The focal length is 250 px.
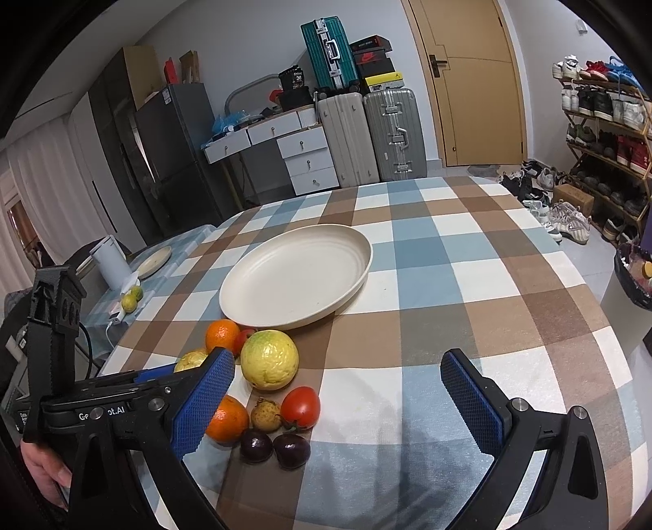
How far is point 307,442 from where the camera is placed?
0.479 ft

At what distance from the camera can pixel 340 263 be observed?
0.316 metres

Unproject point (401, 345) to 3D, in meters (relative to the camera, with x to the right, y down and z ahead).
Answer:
(0.055, 0.054, 0.206)

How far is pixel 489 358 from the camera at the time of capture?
0.556ft

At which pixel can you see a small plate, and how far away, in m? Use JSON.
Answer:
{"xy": [155, 259], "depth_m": 0.800}

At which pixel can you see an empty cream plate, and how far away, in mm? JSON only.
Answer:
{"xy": [297, 277], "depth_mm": 317}

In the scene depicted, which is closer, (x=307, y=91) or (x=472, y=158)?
(x=307, y=91)

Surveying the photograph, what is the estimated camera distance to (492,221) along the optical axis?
1.045 ft

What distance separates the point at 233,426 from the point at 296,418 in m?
0.050

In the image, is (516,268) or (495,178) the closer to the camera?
(516,268)

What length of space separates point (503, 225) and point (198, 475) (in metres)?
0.468

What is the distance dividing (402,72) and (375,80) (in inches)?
18.42

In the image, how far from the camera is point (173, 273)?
18.11 inches

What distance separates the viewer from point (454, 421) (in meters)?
0.141

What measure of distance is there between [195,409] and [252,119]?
2.146 m

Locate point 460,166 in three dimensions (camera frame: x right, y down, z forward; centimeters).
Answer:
(111.2, -105.0, 190.3)

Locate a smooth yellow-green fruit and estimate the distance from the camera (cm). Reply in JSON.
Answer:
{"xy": [268, 359], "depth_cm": 17.9}

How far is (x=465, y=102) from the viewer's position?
152.5 cm

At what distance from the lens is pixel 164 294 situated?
0.399m

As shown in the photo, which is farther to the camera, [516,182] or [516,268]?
[516,182]
